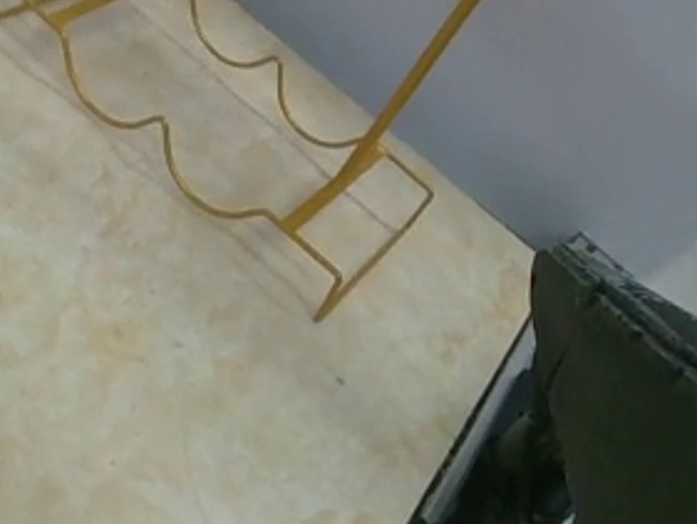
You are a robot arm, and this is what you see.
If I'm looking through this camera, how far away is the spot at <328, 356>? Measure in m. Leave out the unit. 0.680
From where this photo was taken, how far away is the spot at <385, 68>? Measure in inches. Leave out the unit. 37.0
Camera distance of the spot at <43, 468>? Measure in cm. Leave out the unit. 52.0
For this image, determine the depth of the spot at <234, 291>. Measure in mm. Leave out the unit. 671
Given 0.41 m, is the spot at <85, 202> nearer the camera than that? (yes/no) no
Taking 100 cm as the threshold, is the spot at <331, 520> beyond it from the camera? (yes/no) no
